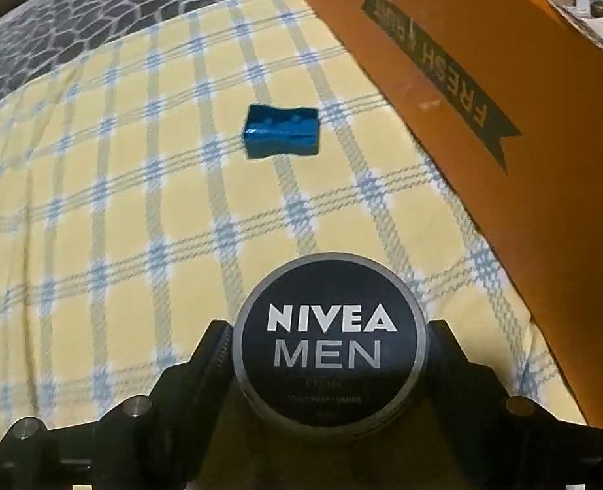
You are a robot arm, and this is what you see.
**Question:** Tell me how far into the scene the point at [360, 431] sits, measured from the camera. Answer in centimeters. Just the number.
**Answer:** 9.7

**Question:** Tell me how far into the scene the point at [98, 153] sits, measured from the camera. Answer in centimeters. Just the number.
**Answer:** 18.9

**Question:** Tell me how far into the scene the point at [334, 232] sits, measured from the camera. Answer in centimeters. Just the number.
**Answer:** 14.7

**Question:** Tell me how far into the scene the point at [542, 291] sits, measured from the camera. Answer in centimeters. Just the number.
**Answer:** 10.7

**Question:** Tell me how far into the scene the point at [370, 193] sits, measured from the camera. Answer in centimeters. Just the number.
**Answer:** 15.3

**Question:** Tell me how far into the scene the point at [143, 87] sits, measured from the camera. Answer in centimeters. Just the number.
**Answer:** 21.0

